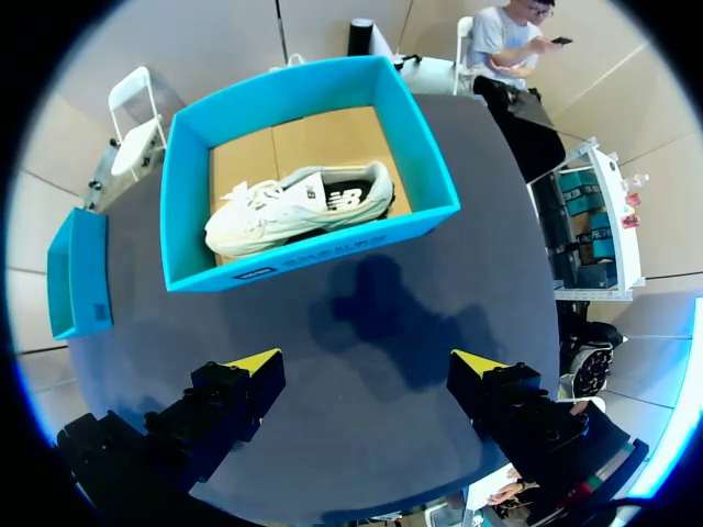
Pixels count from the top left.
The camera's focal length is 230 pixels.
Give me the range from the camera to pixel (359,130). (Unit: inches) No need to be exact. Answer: 15
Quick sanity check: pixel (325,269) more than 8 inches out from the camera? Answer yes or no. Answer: Yes
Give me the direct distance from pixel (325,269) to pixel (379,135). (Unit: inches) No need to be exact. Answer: 11
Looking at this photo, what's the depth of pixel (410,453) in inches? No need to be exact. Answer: 14
